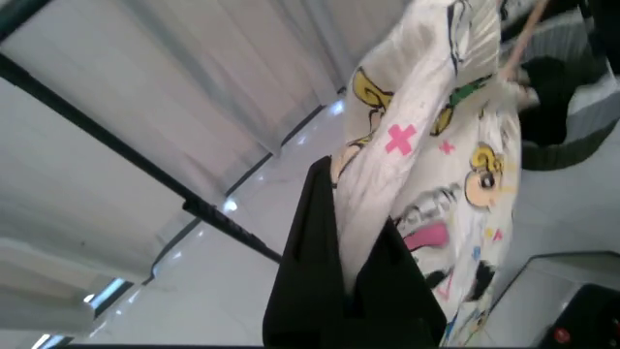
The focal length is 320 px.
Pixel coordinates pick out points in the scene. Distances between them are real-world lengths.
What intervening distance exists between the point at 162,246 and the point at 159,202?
0.915 ft

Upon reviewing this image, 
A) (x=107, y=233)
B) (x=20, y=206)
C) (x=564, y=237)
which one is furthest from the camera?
(x=107, y=233)

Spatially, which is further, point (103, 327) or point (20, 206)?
point (103, 327)

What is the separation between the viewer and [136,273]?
5.074 feet

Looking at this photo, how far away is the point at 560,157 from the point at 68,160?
174.3cm

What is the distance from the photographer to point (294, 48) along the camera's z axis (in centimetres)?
146.0

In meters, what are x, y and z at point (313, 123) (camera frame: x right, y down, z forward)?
(0.029, -0.283, 1.700)

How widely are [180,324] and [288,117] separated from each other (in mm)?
1111

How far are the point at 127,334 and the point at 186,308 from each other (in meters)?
0.350

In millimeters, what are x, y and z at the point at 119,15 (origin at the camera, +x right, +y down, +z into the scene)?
(-642, -545, 1054)

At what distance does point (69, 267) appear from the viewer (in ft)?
4.336

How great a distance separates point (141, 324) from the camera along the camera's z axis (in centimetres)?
148.2

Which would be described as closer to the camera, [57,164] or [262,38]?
[57,164]

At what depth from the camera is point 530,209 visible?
102.7 centimetres

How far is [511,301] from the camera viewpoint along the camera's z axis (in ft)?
2.327

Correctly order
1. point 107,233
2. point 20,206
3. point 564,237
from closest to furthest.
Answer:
1. point 564,237
2. point 20,206
3. point 107,233

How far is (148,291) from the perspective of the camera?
1.575 metres

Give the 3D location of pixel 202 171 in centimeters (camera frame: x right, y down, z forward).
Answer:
(-52.3, -2.4, 155.9)

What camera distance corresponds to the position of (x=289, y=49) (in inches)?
57.41

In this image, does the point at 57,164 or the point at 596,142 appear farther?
the point at 57,164

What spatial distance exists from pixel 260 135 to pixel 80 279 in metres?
1.109

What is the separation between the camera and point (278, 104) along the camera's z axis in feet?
5.260

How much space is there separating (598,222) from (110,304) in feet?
6.857
